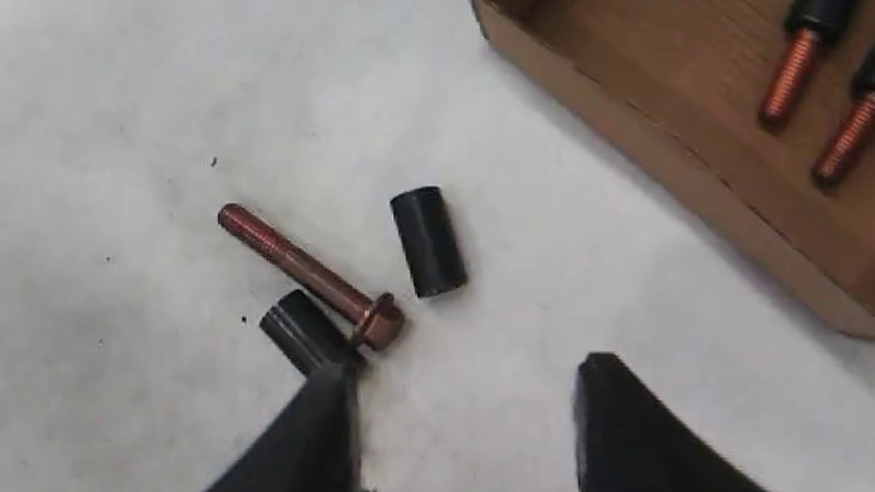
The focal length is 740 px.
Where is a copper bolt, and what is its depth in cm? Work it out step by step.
Location: (376, 317)
Endpoints: (258, 218), (392, 338)
Span in the image = sqrt((392 - 258)**2 + (338 - 218)**2) = 180 px
Physical span ~ 6.9 cm
Distance = focal length * physical span / span in the image = 740 * 6.9 / 180 = 28.4 cm
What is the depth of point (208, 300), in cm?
28.9
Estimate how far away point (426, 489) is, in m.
0.26
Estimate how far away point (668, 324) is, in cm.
25.9
